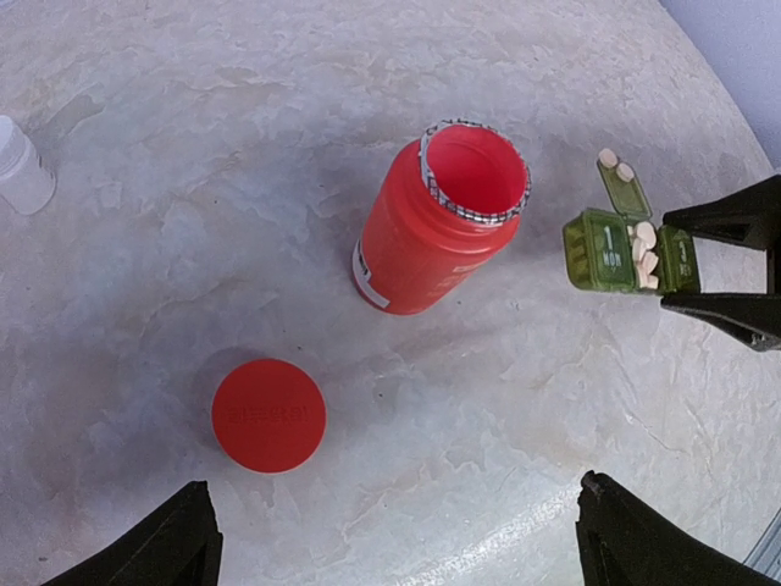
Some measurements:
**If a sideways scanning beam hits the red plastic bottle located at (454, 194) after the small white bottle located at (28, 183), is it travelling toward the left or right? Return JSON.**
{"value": "right"}

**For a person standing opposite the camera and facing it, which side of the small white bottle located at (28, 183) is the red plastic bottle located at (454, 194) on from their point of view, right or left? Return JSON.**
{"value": "left"}

